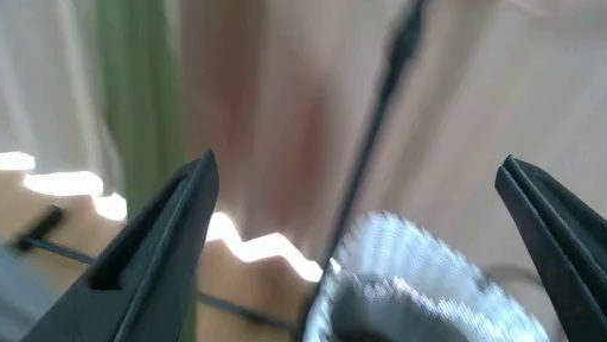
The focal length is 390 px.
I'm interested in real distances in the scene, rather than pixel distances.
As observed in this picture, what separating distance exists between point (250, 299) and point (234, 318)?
0.200ft

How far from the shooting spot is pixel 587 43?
1.824ft

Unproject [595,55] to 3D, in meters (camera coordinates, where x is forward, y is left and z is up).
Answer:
(0.564, -0.448, 0.178)

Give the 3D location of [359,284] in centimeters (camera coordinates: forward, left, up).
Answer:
(75.0, -11.2, -22.3)

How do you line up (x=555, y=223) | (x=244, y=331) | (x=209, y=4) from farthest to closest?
(x=244, y=331) > (x=209, y=4) > (x=555, y=223)

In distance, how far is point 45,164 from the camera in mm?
973

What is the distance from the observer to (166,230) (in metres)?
0.099

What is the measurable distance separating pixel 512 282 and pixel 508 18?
674 millimetres

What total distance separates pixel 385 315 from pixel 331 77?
483 millimetres

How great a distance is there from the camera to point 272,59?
686 mm

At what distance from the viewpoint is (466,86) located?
64.4 centimetres

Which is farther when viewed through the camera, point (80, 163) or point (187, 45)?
point (80, 163)

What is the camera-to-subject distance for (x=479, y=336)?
2.032ft

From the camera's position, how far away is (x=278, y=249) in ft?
3.447

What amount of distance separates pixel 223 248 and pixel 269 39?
0.586 meters

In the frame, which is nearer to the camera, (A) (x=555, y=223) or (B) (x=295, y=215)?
(A) (x=555, y=223)

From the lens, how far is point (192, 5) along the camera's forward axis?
645 millimetres

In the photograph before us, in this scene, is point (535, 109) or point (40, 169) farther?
point (40, 169)

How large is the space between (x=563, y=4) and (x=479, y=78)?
0.498 ft

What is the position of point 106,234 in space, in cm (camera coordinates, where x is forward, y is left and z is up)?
(97.6, 48.1, -15.6)

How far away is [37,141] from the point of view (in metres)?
0.946

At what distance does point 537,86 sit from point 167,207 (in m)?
0.682

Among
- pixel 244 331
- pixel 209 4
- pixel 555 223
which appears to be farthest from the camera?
pixel 244 331
